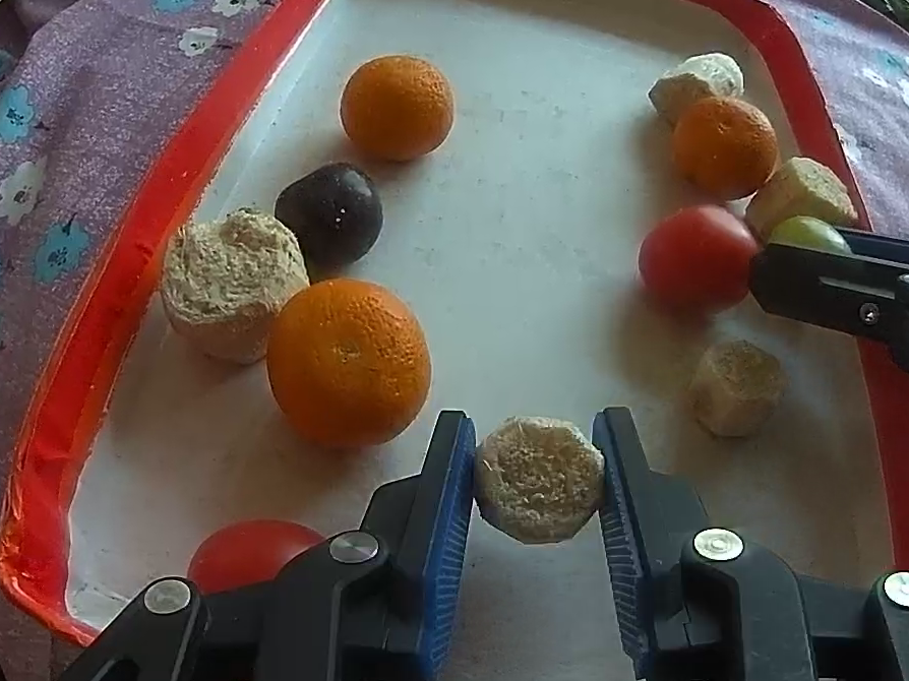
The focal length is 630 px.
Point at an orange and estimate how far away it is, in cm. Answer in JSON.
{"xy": [351, 373], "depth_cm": 11.7}
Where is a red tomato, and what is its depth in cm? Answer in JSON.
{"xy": [695, 254], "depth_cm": 16.6}
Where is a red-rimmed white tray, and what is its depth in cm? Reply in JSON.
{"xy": [509, 240], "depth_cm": 18.5}
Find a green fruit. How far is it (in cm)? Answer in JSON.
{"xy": [803, 231], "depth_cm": 16.1}
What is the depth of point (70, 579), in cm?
9.1
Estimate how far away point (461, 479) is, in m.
0.097
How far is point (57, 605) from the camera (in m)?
0.084
